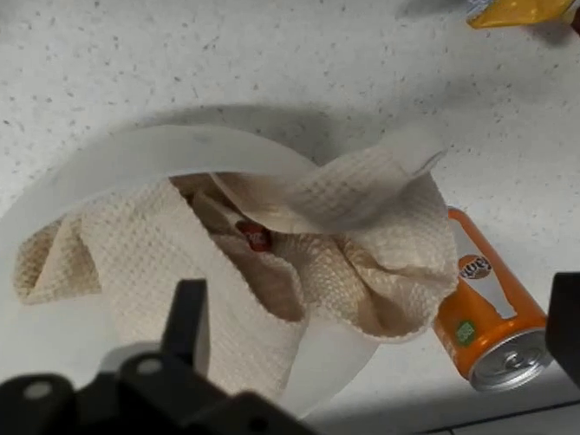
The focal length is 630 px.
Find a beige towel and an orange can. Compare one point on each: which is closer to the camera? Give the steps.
Beige towel: at (355, 262), depth ≈ 29.9 cm
Orange can: at (491, 322), depth ≈ 33.3 cm
Compare the depths: 29.9 < 33.3
Closer to the camera: beige towel
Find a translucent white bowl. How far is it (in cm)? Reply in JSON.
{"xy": [13, 340], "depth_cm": 28.2}
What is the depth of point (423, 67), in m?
0.326
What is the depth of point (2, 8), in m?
0.253
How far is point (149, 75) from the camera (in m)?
0.289
